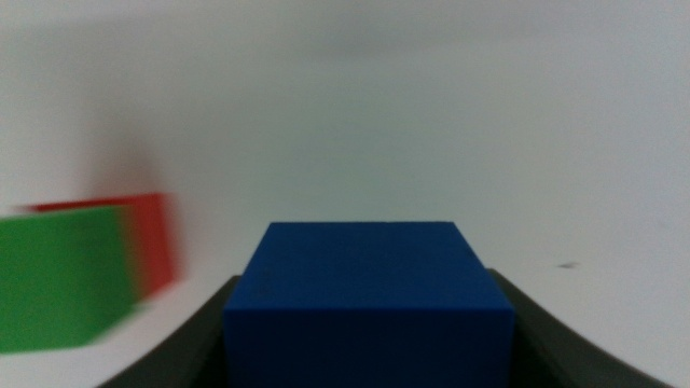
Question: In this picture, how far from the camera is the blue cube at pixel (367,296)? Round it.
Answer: 10 centimeters or so.

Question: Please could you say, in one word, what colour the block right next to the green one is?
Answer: Red

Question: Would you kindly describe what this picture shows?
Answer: A blue block sits between dark gripper jaws at the bottom of the view, with blurry green and red blocks to the left on a plain whitish surface.

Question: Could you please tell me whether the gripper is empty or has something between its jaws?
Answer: The gripper appears to have a blue block between its jaws.

